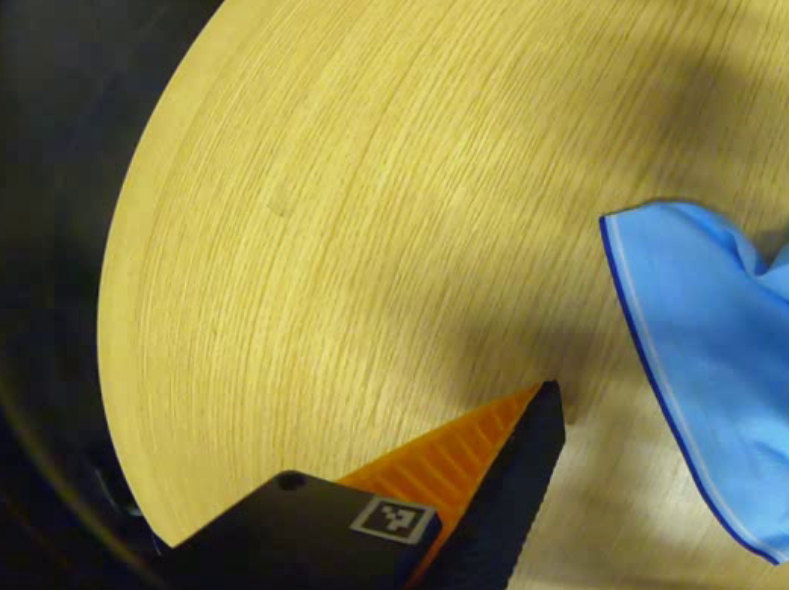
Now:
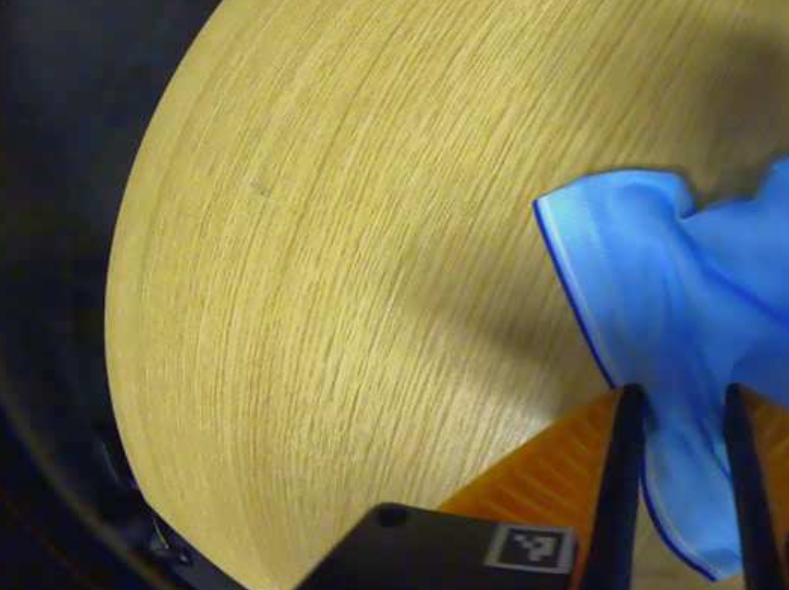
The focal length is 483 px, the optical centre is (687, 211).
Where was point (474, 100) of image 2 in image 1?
[514, 120]
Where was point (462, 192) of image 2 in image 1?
[509, 211]
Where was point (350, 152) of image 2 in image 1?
[381, 171]
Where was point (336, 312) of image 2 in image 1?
[376, 334]
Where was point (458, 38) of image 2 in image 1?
[489, 58]
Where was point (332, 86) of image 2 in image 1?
[353, 104]
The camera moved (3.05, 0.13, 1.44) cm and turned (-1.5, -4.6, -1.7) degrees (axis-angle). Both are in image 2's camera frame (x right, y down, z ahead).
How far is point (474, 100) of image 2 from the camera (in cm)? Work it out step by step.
Same point in image 1: (514, 120)
Lens distortion: too large to triangulate
Estimated depth ≈ 17.6 cm
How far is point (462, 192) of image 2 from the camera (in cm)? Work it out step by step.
Same point in image 1: (509, 211)
Lens distortion: too large to triangulate
Estimated depth ≈ 16.8 cm
